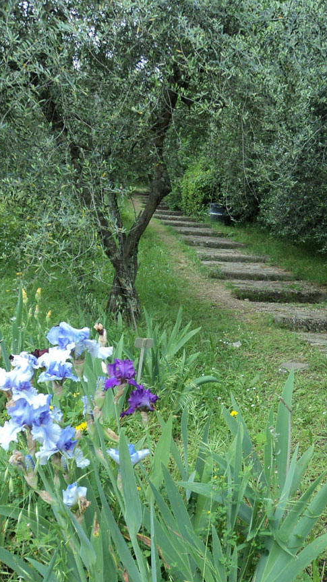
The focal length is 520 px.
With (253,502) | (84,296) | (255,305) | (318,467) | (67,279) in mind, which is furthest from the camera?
(255,305)

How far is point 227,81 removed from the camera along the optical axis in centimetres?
381

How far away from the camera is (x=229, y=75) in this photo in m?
3.70

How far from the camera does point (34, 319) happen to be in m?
3.54

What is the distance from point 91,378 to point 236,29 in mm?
2887

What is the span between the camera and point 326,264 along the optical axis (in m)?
7.81

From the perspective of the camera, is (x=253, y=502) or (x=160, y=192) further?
(x=160, y=192)

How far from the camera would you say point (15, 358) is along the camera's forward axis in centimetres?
124

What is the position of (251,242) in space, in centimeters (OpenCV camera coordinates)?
(163, -89, 964)

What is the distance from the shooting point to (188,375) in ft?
10.5

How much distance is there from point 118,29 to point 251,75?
991 millimetres

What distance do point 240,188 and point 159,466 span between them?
504 centimetres

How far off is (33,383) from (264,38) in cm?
300

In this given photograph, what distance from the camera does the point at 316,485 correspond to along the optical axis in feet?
4.83

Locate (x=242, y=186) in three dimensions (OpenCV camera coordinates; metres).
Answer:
(0.90, -1.18, 5.94)

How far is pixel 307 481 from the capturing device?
7.47 ft

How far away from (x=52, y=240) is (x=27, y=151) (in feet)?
2.35

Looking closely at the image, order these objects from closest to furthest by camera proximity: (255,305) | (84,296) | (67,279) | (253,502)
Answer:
(253,502) → (84,296) → (67,279) → (255,305)

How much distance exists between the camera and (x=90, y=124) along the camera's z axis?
3.58 metres

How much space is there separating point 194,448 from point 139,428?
13.8 inches

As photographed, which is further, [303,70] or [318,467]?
[303,70]

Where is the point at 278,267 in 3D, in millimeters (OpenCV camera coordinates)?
(1765, -362, 7946)

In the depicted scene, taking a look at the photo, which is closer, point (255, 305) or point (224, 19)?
point (224, 19)
